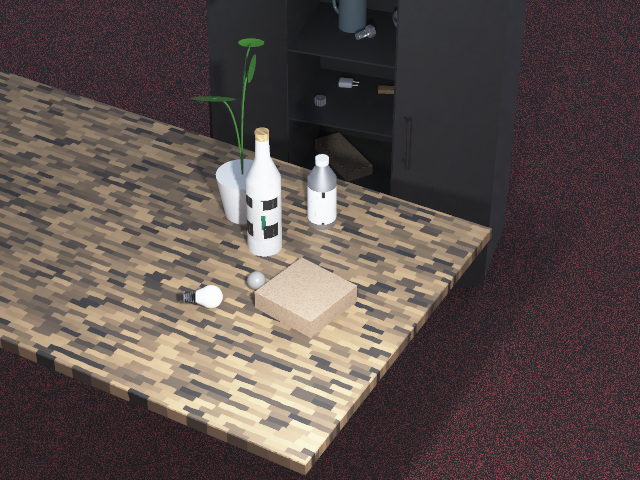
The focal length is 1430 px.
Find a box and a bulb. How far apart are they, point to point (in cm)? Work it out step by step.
Box: at (306, 297), depth ≈ 296.2 cm
Bulb: at (205, 296), depth ≈ 297.3 cm
Difference across the image ≈ 21.0 cm
Depth difference = 297.3 - 296.2 = 1.1 cm
Total distance = √(difference across the image² + depth difference²) = √(21.0² + 1.1²) = 21.0 cm
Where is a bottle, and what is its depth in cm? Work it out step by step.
Location: (321, 195)
Edge pixels: (307, 192), (336, 192)
Size in pixels = 336 - 307 = 29 px
Actual size ≈ 6.4 cm
Distance from the camera = focal length × actual size / size in pixels = 1430 × 6.4 / 29 = 315.6 cm
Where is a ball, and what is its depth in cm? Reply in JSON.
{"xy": [256, 280], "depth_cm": 302.6}
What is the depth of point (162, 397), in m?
2.79
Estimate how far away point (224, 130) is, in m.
3.87
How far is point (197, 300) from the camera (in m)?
2.98
